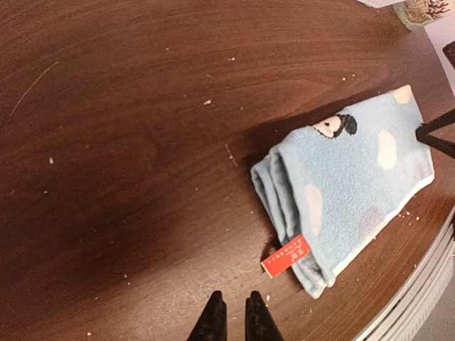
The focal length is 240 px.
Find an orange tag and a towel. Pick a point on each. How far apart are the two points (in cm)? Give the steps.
Orange tag: pixel (296, 250), depth: about 16.9 cm
Towel: pixel (345, 173), depth: about 18.9 cm
Difference in the image plane: about 7.5 cm
Depth difference = 18.9 - 16.9 = 2.0 cm
Distance = sqrt(difference in the image plane^2 + depth difference^2) = sqrt(7.5^2 + 2.0^2) = 7.8 cm
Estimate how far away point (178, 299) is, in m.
0.153
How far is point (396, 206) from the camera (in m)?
0.218
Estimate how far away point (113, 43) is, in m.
0.150
